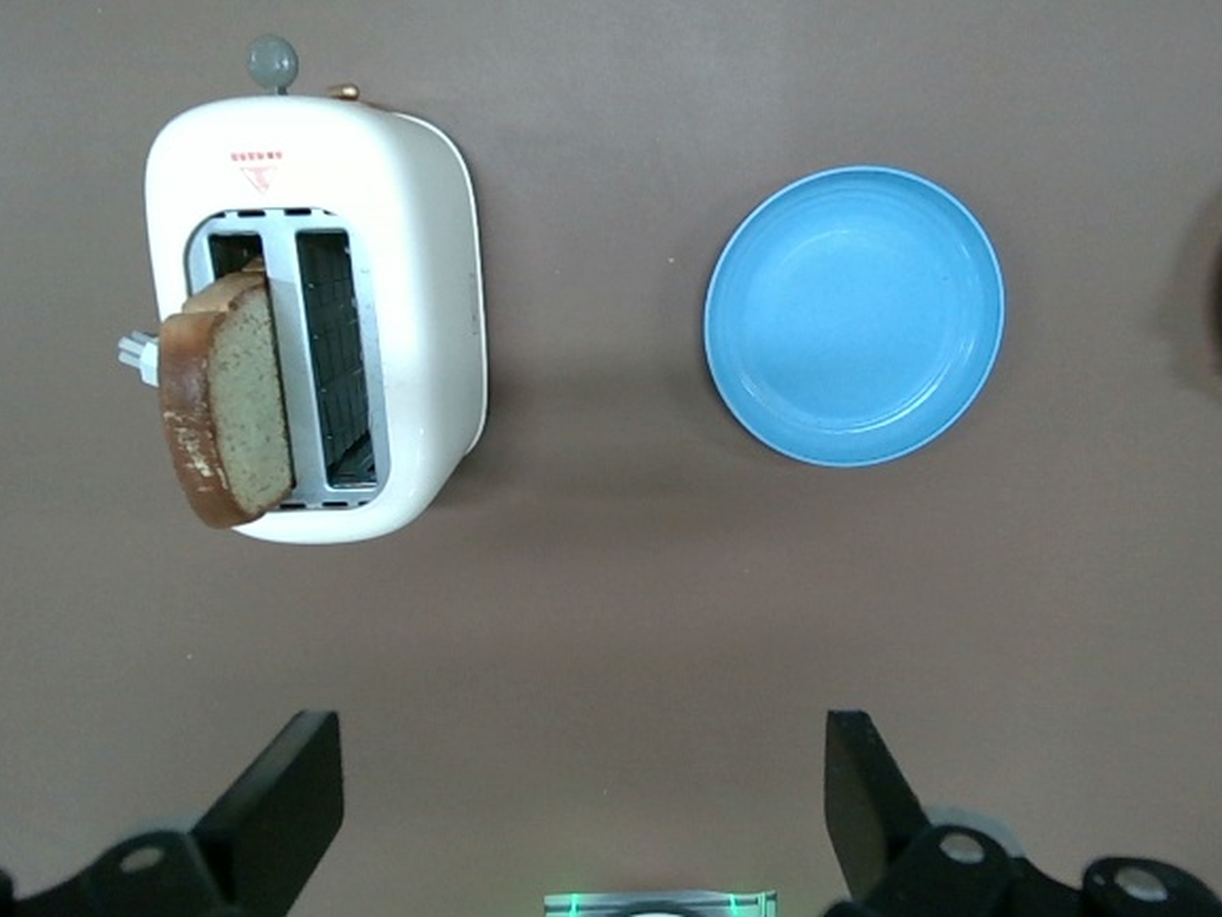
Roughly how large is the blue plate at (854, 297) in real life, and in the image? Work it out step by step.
Real span ≈ 19.7 cm
Opposite edges: (854, 168), (854, 464)
Span in the image = 464 - 168 = 296 px
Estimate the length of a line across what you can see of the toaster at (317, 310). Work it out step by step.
Real span ≈ 21.7 cm
Opposite edges: (303, 97), (334, 540)
Span in the image = √((334 - 303)² + (540 - 97)²) = 444 px
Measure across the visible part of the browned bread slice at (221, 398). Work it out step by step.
Real span ≈ 10.5 cm
Opposite edges: (206, 288), (238, 523)
Span in the image = √((238 - 206)² + (523 - 288)²) = 237 px
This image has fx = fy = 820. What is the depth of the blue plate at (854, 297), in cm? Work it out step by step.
Depth = focal length · real span / span in the image = 820 · 19.7 / 296 = 54.6 cm
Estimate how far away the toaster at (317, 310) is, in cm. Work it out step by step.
Depth = focal length · real span / span in the image = 820 · 21.7 / 444 = 40.1 cm
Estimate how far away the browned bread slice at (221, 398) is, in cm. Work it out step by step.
Depth = focal length · real span / span in the image = 820 · 10.5 / 237 = 36.3 cm
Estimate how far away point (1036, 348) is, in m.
0.570
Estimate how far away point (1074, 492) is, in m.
0.597
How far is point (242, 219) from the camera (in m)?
0.386
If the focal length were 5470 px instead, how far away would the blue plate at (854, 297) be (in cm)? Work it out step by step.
Depth = focal length · real span / span in the image = 5470 · 19.7 / 296 = 364.1 cm
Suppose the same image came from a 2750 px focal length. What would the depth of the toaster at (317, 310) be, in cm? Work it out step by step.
Depth = focal length · real span / span in the image = 2750 · 21.7 / 444 = 134.4 cm
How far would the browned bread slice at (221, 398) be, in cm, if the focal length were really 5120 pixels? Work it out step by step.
Depth = focal length · real span / span in the image = 5120 · 10.5 / 237 = 226.8 cm
